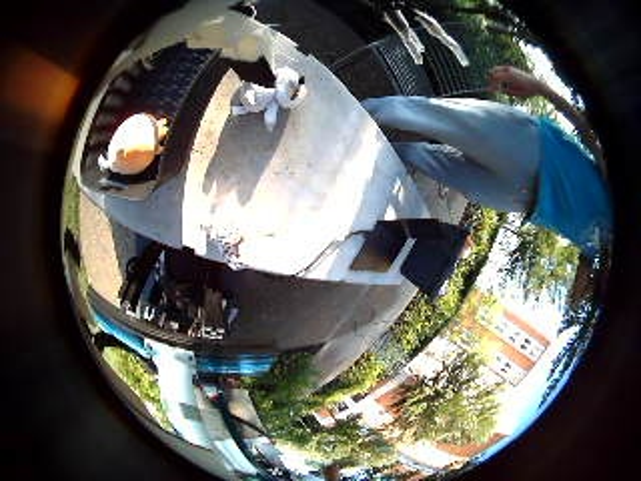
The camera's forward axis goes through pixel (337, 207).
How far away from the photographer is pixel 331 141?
0.38 meters

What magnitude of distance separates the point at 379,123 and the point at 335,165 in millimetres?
349

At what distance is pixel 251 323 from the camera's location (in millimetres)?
1049

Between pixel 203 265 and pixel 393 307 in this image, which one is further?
pixel 393 307

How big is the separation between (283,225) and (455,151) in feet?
2.42

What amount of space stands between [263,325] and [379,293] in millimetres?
1623

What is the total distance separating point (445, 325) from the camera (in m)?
3.34

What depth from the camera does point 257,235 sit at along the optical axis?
37.2cm

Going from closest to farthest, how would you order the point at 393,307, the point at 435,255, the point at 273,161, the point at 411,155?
the point at 273,161, the point at 411,155, the point at 435,255, the point at 393,307

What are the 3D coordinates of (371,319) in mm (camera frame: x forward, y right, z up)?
(2353, 668, -1745)

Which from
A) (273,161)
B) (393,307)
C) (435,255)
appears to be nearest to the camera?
(273,161)

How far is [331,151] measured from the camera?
1.293 ft

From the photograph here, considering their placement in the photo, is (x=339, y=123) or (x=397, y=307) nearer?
(x=339, y=123)

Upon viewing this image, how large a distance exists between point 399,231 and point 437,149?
1.428 feet

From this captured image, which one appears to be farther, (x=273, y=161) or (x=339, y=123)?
(x=339, y=123)

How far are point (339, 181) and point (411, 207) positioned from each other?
501 mm

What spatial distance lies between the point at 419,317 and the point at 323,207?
435.9 centimetres

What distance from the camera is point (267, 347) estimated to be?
296 mm

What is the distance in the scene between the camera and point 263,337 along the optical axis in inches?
46.55

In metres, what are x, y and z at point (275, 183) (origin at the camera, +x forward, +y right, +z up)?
(0.346, -0.143, 0.093)

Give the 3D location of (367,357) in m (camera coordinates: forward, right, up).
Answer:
(3.168, 0.923, -3.751)

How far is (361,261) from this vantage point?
0.64 metres

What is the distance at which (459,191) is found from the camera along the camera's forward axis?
509 mm
